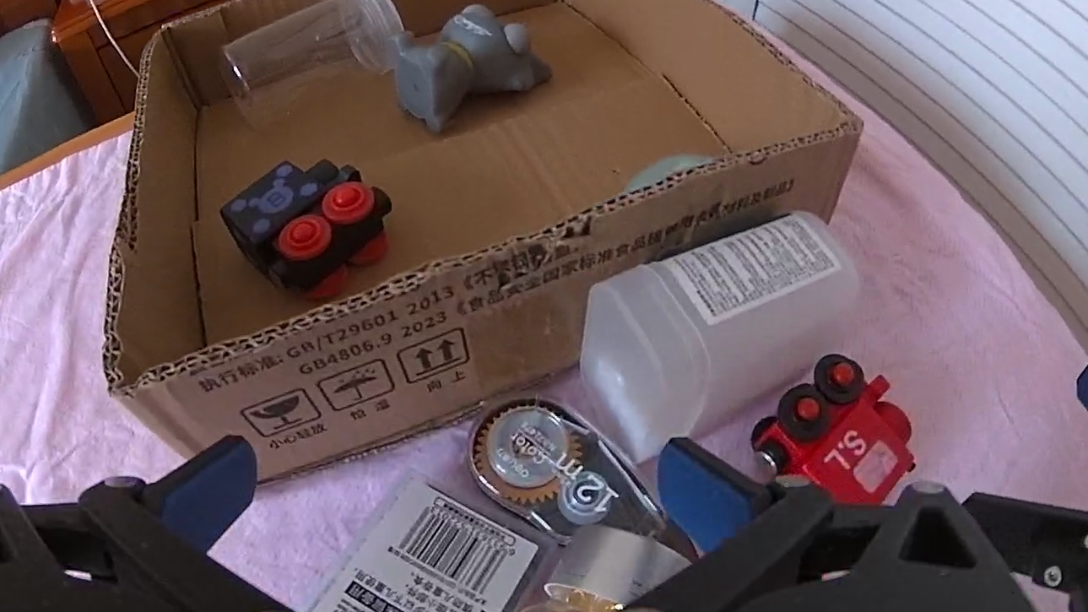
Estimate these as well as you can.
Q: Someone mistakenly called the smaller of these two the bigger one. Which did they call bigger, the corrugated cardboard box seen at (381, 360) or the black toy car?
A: the black toy car
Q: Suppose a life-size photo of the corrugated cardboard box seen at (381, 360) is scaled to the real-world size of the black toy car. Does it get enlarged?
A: no
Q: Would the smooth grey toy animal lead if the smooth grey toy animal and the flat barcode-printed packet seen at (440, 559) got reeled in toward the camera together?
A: no
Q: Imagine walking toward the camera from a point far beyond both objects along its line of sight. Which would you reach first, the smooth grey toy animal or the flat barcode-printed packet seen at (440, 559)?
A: the smooth grey toy animal
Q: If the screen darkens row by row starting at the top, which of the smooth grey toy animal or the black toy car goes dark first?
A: the smooth grey toy animal
